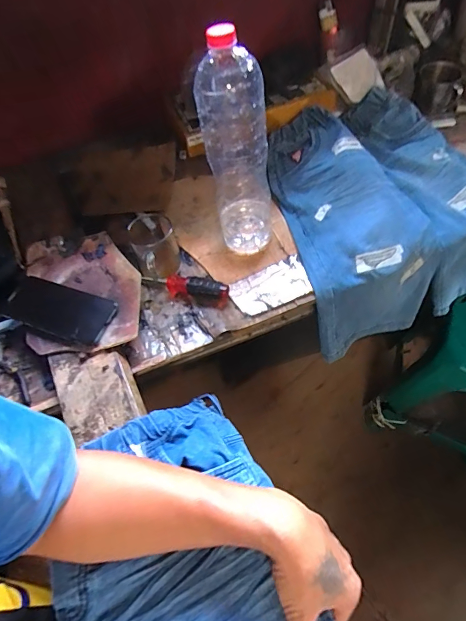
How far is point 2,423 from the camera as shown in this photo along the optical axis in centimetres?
31.6

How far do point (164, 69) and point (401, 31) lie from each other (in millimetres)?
537

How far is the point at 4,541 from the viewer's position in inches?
12.06

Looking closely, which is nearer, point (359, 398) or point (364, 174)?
point (364, 174)

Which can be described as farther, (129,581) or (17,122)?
(17,122)

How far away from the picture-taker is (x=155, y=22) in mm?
665

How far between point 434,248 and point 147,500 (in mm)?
568

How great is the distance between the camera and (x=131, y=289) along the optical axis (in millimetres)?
584

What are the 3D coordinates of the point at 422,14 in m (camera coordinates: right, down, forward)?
(0.400, -0.624, 0.792)

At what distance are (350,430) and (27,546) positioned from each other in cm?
116.1

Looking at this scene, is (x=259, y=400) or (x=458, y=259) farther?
(x=259, y=400)

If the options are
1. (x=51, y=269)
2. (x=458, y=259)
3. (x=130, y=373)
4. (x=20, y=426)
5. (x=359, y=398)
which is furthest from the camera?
(x=359, y=398)

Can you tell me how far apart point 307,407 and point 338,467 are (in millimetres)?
226

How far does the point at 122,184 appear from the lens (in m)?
0.796

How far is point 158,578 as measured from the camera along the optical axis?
1.227ft

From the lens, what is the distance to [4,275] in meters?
0.586

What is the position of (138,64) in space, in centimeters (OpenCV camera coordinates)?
(-19.4, -50.8, 77.5)

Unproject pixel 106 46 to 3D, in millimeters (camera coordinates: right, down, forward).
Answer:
(-230, -482, 687)

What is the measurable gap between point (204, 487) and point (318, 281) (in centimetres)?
36.0

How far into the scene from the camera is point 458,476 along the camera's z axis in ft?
3.680

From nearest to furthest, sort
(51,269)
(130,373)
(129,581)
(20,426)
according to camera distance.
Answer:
(20,426) → (129,581) → (130,373) → (51,269)

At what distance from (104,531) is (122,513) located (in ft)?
0.073

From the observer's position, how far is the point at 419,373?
98.9cm
